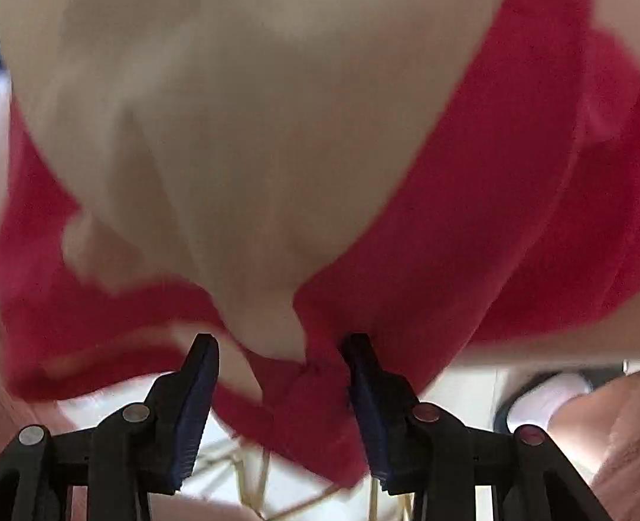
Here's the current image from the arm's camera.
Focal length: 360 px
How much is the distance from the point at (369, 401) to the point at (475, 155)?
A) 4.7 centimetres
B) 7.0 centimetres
B
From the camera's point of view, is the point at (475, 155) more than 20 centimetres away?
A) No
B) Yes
A
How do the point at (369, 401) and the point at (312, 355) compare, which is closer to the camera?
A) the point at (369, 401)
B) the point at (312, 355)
A
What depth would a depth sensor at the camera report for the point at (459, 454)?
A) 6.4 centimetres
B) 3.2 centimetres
A
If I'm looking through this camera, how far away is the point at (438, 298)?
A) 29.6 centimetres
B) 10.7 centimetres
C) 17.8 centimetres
B
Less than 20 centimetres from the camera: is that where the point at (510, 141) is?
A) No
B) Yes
B
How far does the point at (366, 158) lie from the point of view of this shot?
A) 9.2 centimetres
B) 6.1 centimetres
A
